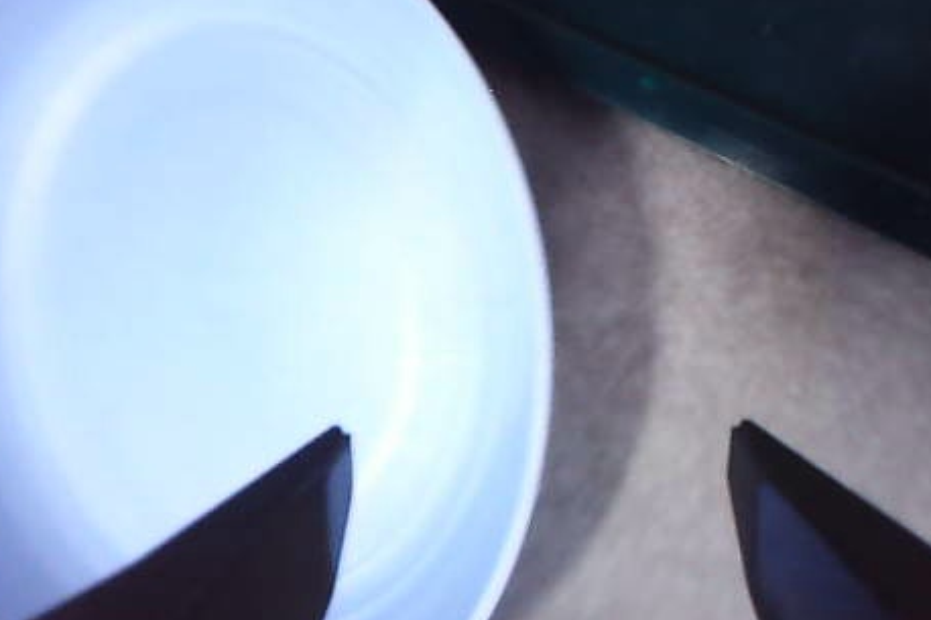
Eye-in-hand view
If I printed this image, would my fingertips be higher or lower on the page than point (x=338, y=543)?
Higher.

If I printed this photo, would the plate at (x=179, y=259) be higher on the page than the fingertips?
Yes.

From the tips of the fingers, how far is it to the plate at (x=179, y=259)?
Approximately 0.147 m.

